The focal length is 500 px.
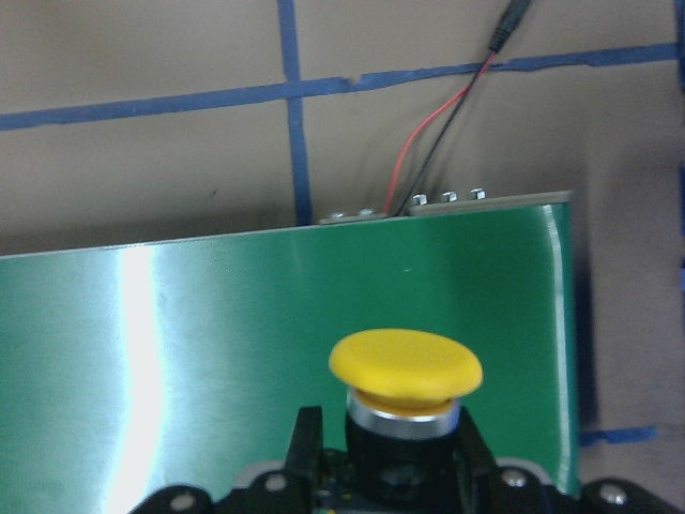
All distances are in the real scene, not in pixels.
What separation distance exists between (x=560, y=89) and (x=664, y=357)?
183mm

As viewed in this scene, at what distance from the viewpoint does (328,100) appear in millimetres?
307

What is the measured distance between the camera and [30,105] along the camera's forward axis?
0.312 m

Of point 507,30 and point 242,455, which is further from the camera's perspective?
point 507,30

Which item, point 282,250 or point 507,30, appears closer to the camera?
point 282,250

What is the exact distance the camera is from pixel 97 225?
12.55 inches

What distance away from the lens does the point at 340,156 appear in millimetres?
311

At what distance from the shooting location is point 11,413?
26.1 centimetres

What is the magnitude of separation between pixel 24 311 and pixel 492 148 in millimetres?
278

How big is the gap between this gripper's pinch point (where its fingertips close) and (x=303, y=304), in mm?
102

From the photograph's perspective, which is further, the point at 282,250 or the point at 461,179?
the point at 461,179

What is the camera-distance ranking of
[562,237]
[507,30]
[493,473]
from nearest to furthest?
[493,473], [562,237], [507,30]

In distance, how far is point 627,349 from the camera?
12.52 inches

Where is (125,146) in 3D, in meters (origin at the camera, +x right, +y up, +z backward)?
(-0.138, 0.070, -0.313)

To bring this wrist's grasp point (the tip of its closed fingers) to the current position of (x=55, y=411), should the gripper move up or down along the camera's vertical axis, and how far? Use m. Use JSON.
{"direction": "down", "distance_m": 0.023}

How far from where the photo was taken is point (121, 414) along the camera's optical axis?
25.9cm

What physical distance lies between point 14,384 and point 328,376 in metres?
0.164

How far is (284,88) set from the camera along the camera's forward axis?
12.09 inches

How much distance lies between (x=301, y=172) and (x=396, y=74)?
84 millimetres

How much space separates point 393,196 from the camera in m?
0.312

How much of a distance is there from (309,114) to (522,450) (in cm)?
22.5

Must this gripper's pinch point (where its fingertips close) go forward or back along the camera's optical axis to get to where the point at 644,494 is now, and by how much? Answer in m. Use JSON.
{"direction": "back", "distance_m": 0.057}

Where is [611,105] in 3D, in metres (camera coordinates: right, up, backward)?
(0.163, 0.093, -0.303)

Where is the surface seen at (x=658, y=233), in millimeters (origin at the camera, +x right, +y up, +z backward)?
(196, 14, -310)

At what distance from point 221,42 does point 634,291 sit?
11.86 inches

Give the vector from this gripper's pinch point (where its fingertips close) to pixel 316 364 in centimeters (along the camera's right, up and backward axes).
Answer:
(-2.6, 0.3, -9.4)

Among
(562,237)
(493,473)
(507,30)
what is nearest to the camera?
(493,473)
